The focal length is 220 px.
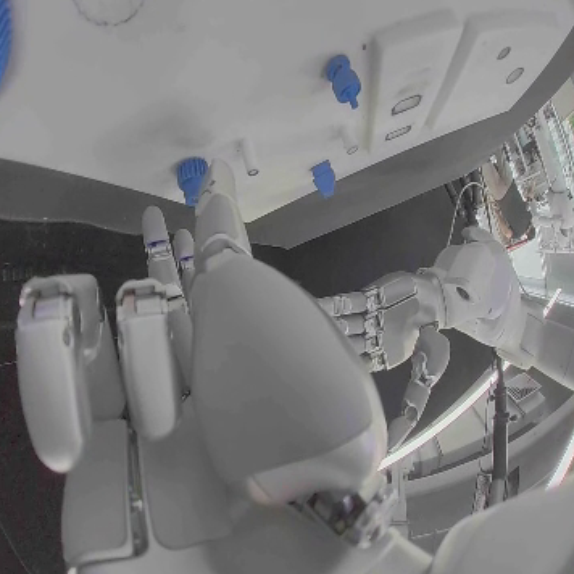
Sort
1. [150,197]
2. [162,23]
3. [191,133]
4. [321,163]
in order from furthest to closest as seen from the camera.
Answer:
[321,163]
[150,197]
[191,133]
[162,23]

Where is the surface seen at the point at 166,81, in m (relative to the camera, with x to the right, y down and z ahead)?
(-0.051, -0.074, 0.069)

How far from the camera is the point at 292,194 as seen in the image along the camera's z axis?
271mm

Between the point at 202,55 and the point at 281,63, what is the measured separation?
4.0 centimetres

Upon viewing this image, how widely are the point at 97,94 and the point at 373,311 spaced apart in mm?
290

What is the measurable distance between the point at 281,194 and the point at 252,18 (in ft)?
0.652

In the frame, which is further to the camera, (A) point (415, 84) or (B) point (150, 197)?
(B) point (150, 197)

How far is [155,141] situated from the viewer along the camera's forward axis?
0.100m

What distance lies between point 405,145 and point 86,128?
29.6cm

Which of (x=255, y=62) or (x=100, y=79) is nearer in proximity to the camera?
(x=100, y=79)

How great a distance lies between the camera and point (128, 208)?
0.150 metres

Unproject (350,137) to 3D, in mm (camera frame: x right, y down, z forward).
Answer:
(57, -99, 165)

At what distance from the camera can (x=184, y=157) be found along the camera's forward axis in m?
0.126

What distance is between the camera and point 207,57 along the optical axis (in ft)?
0.220

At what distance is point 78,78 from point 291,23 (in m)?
0.092

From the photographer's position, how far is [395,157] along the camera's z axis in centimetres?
25.6

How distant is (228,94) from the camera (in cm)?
9.2

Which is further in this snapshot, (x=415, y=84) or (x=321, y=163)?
(x=321, y=163)

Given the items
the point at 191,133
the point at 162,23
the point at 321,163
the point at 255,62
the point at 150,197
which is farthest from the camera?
the point at 321,163

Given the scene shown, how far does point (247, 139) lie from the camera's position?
13.4 centimetres

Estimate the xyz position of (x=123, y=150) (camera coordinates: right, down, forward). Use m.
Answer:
(-0.095, -0.063, 0.093)

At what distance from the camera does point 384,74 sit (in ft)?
0.345

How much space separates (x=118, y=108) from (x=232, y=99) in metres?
0.060
